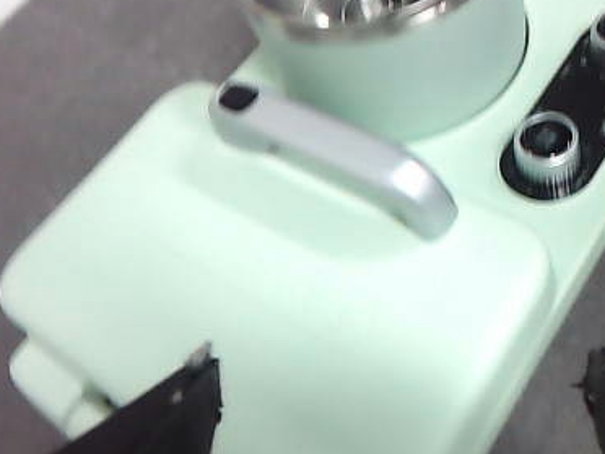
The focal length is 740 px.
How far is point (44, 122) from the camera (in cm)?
58.7
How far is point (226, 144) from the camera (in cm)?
40.8
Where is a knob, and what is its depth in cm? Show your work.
Location: (547, 147)
Edge pixels: (546, 111), (546, 191)
Span in the image = 191 - 111 = 80 px
Actual span ≈ 4.2 cm
Depth = focal length * actual span / span in the image = 740 * 4.2 / 80 = 38.9 cm
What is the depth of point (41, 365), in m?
0.37
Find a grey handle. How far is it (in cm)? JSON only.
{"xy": [257, 119], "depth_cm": 36.1}
